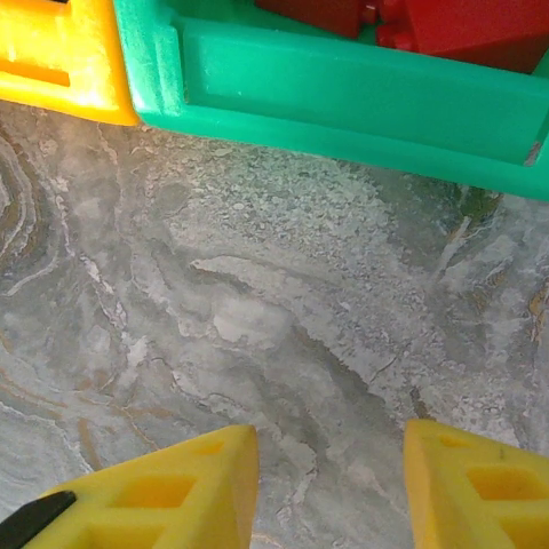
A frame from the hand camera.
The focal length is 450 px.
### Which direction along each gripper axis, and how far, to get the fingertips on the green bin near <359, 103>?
Right by 7 millimeters, up by 63 millimeters and forward by 49 millimeters.

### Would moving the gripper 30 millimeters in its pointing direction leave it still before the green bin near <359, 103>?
Yes.

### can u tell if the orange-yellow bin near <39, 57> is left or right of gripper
Left.

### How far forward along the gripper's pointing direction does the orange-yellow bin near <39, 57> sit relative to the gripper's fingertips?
63 millimeters.

